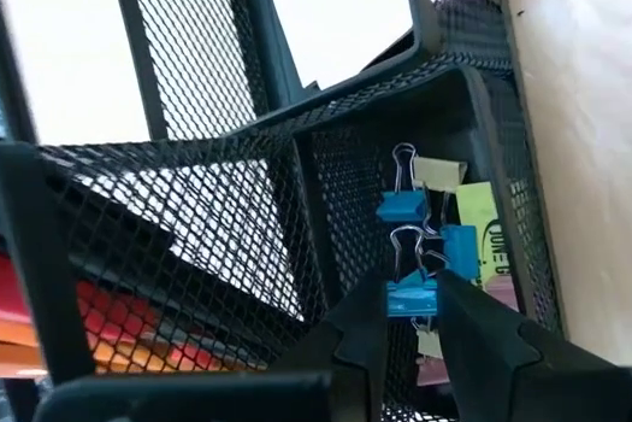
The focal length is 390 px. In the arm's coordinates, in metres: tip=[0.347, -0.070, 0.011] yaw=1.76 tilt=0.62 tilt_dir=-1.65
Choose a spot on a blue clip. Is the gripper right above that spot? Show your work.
Blue clip: pixel (459, 235)
Going straight down, the gripper lands at: (444, 262)
Gap right in the image ≈ 0.005 m
Gap up in the image ≈ 0.009 m
Image right, in the arm's axes = (cos(yaw), sin(yaw)) = (cos(1.76), sin(1.76)) = (-0.188, 0.982)
Image up, in the arm's axes = (-sin(yaw), cos(yaw)) = (-0.982, -0.188)
Move = gap right × image right + gap up × image up = 0.005 × (-0.188, 0.982) + 0.009 × (-0.982, -0.188) = (-0.010, 0.003) m
Target = tip + move = (0.347, -0.070) + (-0.010, 0.003) = (0.337, -0.067) m
Distance to move = √((-0.010)² + 0.003²) = 0.010 m
Lined up (within 0.02 m)? 0.010 < 0.02, so yes
